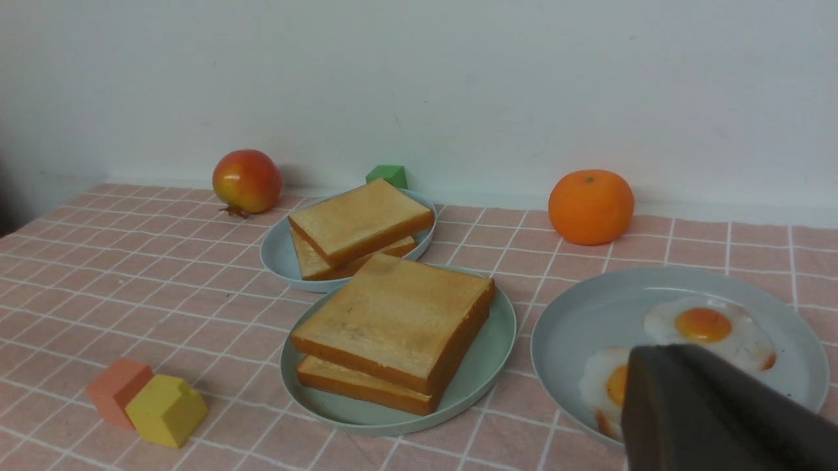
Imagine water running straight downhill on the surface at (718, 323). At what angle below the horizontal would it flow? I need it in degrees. 10 deg
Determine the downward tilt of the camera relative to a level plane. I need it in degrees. 30 deg
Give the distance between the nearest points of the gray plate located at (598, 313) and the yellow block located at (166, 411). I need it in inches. 9.6 inches
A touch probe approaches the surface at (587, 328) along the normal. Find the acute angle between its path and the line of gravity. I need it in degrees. 1 deg
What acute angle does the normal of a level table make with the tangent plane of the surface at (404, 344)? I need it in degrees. 86 deg
